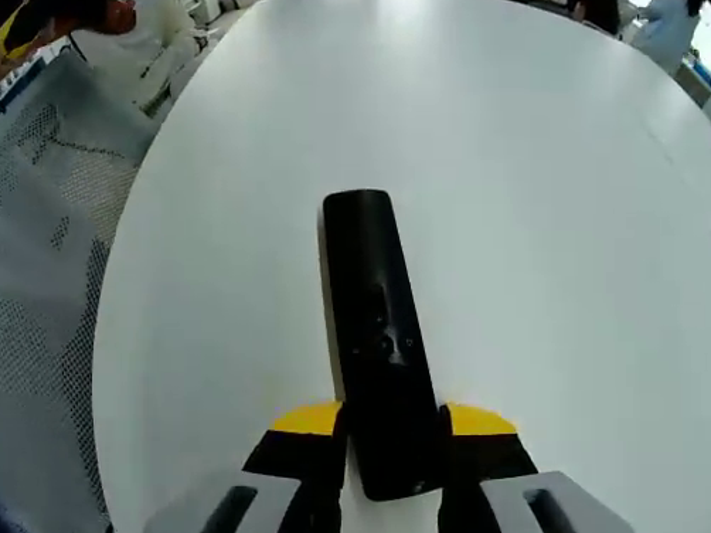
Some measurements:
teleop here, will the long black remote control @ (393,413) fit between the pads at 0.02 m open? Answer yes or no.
no
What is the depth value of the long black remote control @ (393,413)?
10.5 cm
